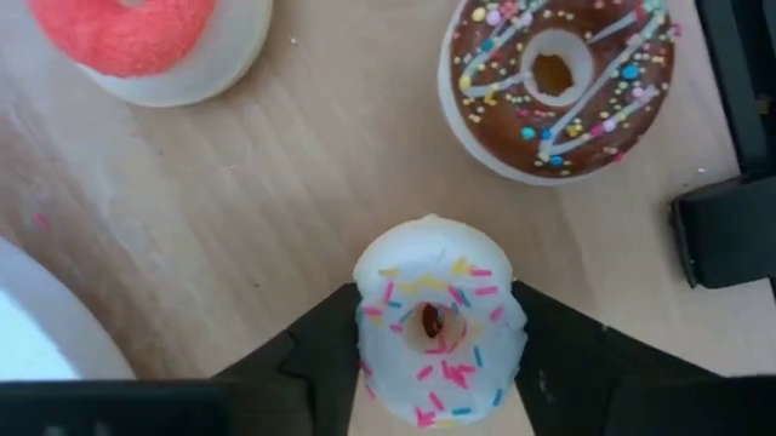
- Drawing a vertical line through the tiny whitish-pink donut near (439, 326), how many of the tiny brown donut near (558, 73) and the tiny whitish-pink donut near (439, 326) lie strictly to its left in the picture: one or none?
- None.
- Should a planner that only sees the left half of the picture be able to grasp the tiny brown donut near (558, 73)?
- No.
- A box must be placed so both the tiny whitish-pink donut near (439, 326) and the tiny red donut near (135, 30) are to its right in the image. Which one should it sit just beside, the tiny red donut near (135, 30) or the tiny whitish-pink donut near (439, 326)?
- The tiny red donut.
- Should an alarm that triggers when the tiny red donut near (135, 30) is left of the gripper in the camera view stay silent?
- No.
